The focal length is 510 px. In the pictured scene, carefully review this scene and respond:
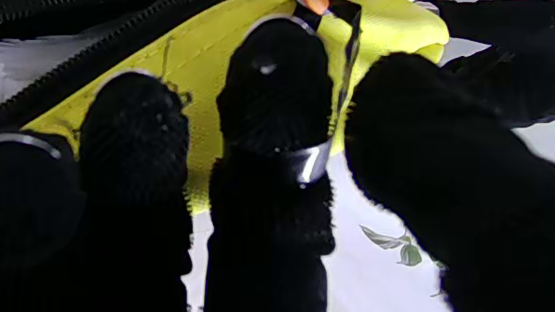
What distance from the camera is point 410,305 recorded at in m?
0.982

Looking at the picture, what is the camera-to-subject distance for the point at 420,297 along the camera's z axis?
1.015 m

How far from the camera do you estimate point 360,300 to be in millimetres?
904

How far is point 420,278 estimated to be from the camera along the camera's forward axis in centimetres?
105.6

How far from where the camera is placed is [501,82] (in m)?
0.325

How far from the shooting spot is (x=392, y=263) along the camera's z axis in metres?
1.029

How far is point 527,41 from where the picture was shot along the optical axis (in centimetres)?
31.1
